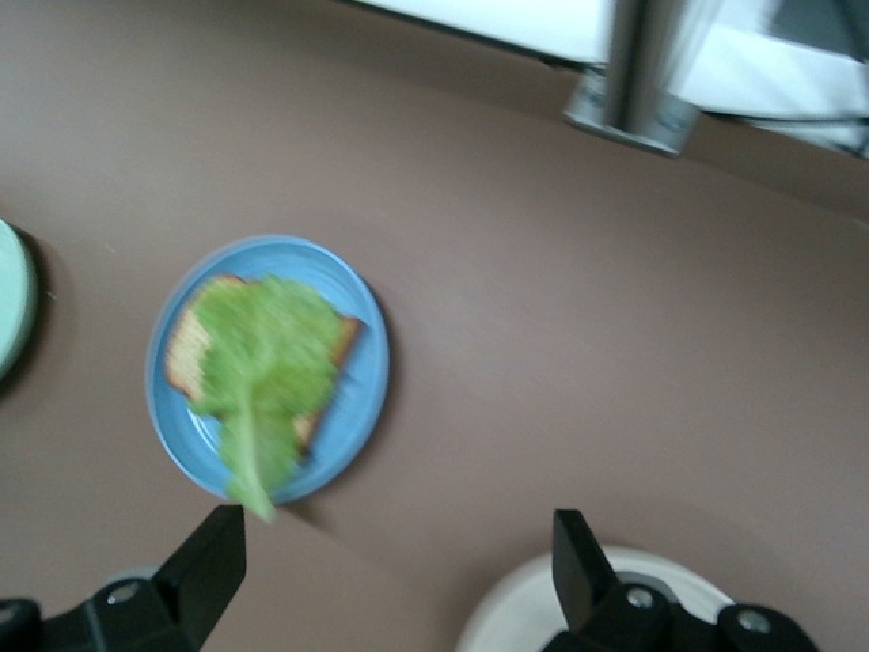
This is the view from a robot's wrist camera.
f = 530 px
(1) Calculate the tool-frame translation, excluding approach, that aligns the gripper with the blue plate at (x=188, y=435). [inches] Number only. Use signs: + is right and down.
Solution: -6.9, 1.8
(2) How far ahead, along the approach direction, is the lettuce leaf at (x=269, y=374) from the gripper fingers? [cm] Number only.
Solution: 19.3
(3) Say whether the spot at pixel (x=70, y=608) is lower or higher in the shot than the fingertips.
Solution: lower
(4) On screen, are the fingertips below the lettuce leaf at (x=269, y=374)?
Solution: yes
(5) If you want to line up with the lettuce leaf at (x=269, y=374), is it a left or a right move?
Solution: left
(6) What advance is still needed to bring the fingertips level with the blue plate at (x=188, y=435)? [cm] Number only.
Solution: 22.6
